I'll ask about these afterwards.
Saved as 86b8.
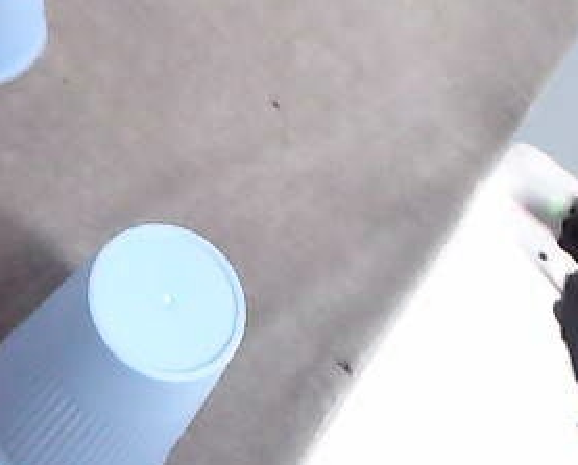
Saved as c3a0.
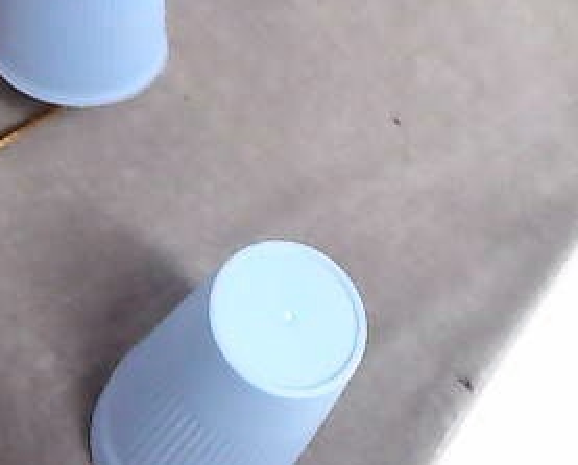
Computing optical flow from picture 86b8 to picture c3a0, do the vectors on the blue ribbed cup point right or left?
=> right
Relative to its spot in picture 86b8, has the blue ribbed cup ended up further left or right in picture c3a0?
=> right
